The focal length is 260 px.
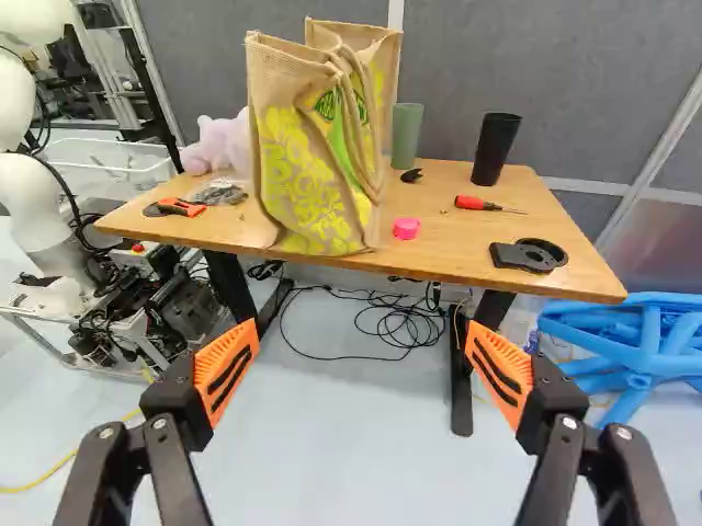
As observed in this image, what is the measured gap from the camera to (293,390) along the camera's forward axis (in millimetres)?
941

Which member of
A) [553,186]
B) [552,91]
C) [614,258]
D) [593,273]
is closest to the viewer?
[593,273]

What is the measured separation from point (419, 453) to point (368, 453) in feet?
0.517

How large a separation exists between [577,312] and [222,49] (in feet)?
5.506

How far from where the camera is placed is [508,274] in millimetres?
464

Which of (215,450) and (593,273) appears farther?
(215,450)

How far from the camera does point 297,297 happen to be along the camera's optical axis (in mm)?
1281

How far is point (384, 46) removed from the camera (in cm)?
54.4

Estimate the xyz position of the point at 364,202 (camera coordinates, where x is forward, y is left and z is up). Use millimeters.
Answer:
(527, -7, 143)

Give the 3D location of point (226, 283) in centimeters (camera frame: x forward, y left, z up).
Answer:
(89.2, 45.9, -3.4)

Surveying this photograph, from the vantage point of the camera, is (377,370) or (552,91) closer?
(552,91)

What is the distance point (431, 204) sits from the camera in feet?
2.165

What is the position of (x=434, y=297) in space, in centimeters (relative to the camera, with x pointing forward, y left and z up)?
(121.4, -34.1, -11.2)

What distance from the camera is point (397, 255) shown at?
50.5 centimetres

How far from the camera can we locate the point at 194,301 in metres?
1.006

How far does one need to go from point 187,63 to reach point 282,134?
906 mm

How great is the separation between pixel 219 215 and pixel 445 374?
2.983 ft

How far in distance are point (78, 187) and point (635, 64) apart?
66.54 inches

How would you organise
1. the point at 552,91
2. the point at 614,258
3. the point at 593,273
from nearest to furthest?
the point at 593,273, the point at 552,91, the point at 614,258

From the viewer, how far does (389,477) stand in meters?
0.753

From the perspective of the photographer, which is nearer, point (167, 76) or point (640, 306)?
point (167, 76)

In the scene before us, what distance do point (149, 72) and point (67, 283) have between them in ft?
2.428

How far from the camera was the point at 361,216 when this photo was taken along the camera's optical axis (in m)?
0.485
